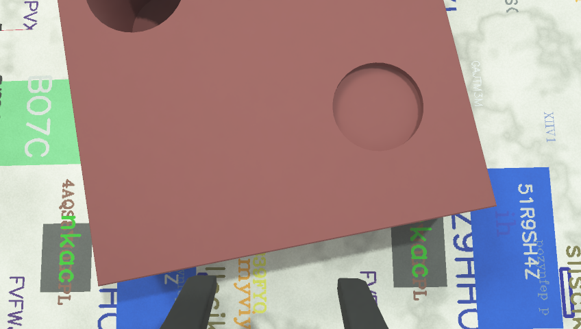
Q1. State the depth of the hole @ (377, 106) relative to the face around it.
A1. 0.003 m

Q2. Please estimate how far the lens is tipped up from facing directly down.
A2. 6°

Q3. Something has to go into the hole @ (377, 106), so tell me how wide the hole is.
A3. 0.034 m

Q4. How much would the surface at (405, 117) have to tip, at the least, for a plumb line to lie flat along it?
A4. 90°

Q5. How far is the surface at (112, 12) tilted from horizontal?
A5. 90°

